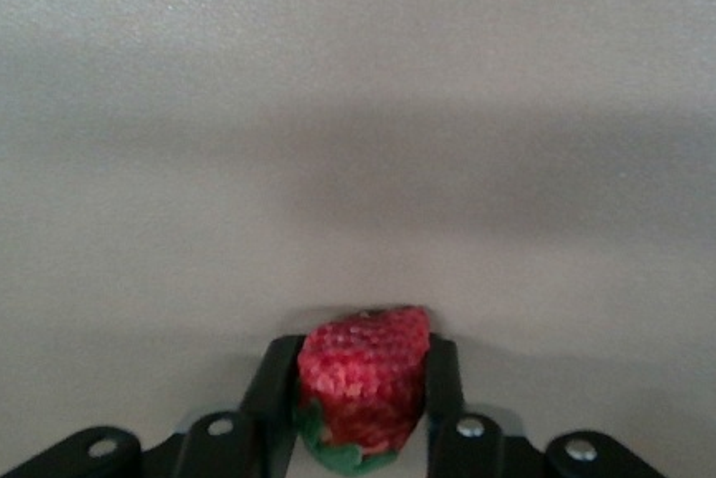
| the red strawberry at pixel (361,363) real width | 2.6 centimeters |
| estimated depth of the red strawberry at pixel (361,363) | 13.5 centimeters |
